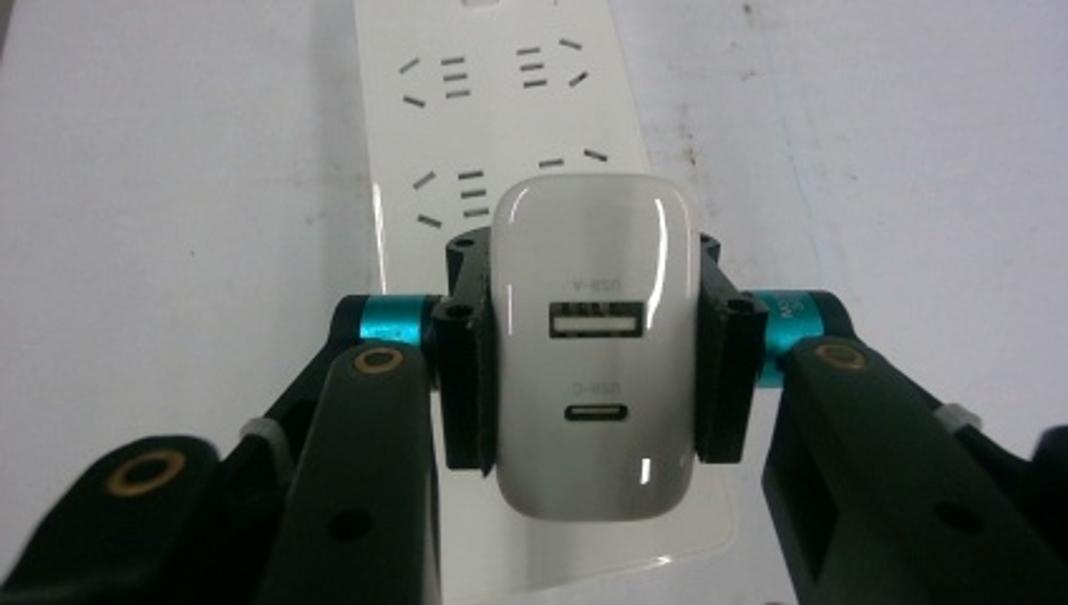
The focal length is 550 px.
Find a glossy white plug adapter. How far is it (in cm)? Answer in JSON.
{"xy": [595, 260], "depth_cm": 9.3}
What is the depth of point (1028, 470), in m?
0.061
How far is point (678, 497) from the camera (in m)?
0.097
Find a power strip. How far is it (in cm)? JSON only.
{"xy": [499, 107], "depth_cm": 17.5}
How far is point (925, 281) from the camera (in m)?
0.195
